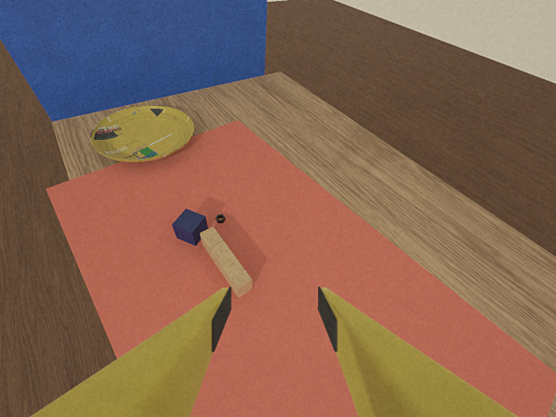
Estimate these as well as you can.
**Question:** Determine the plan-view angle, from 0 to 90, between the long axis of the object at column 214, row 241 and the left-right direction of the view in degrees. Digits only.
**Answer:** 53

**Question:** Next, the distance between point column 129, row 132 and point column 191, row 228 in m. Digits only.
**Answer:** 0.309

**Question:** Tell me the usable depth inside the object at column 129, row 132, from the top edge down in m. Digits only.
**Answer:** 0.020

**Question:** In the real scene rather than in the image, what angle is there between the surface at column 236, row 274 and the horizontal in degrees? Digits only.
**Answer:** 0

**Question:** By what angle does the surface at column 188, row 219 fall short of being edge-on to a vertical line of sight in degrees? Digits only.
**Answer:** 90

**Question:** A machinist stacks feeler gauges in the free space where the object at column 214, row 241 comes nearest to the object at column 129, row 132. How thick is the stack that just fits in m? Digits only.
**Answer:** 0.190

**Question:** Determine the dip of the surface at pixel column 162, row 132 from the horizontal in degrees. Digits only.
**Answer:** 0

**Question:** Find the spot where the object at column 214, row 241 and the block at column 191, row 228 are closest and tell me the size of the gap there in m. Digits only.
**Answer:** 0.007

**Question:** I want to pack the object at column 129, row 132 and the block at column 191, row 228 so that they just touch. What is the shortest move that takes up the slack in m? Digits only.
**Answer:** 0.144

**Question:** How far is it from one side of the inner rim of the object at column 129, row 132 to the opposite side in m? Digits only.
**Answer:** 0.182

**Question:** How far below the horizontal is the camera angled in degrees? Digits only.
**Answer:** 49

